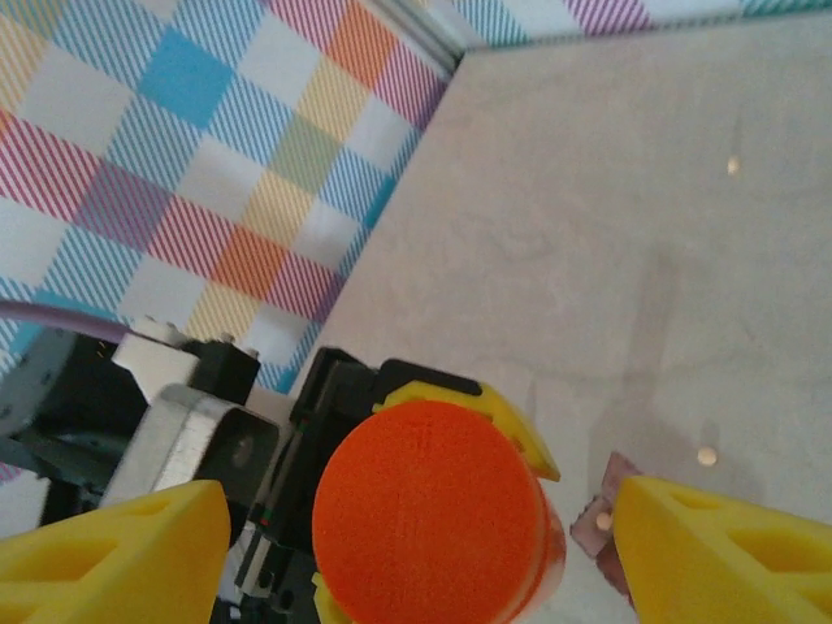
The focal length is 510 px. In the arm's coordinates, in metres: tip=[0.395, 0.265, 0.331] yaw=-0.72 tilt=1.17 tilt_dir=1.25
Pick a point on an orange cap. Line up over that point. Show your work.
Orange cap: pixel (432, 514)
Where the gripper would land: (472, 518)
Offset right in the picture ≈ -0.008 m
Offset up in the picture ≈ 0.001 m
Picture right, in the arm's axes = (cos(yaw), sin(yaw)) = (cos(-0.72), sin(-0.72)) = (0.752, -0.659)
Picture up, in the arm's axes = (-sin(yaw), cos(yaw)) = (0.659, 0.752)
Move = offset right × picture right + offset up × picture up = -0.008 × (0.752, -0.659) + 0.001 × (0.659, 0.752) = (-0.005, 0.006) m
New position = tip + move = (0.395, 0.265) + (-0.005, 0.006) = (0.390, 0.271) m
Length of the move = √((-0.005)² + 0.006²) = 0.008 m
Already lined up (within 0.02 m)? 0.008 < 0.02, so yes
